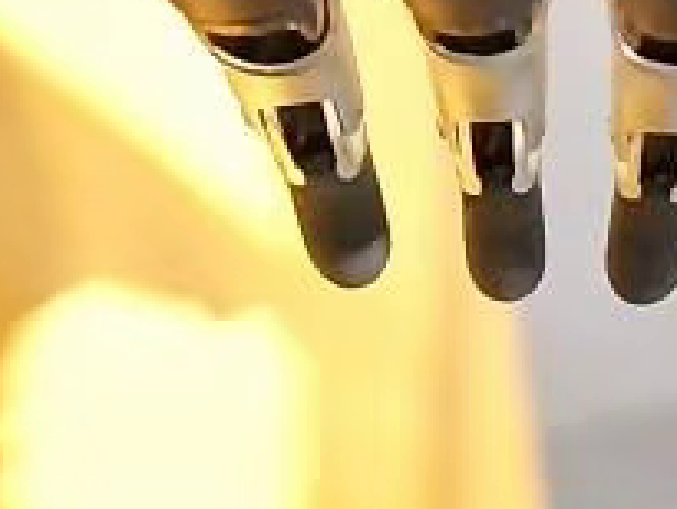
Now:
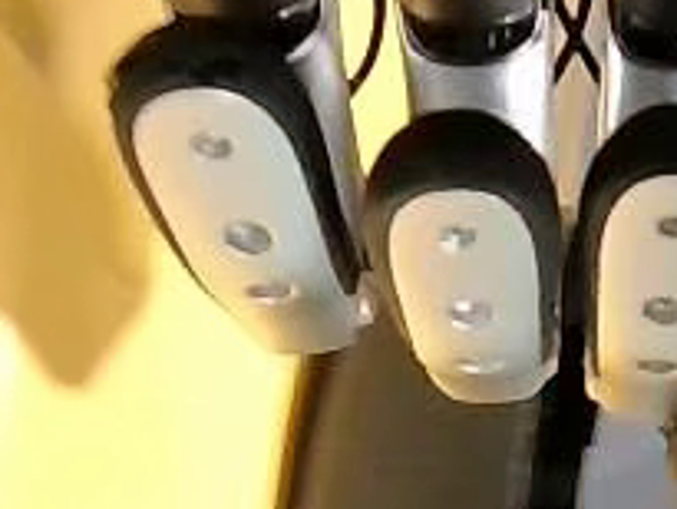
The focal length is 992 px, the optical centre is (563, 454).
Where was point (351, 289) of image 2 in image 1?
moved
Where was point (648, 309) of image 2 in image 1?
moved
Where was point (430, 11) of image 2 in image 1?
on the gripper
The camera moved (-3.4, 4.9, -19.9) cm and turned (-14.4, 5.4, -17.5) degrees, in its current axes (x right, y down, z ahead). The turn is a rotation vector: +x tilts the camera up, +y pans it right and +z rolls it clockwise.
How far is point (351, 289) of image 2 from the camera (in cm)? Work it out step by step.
In image 1: it moved, so can't triangulate
Depth ≈ 12.0 cm
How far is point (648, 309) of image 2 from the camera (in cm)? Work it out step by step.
In image 1: it moved, so can't triangulate
Depth ≈ 11.0 cm
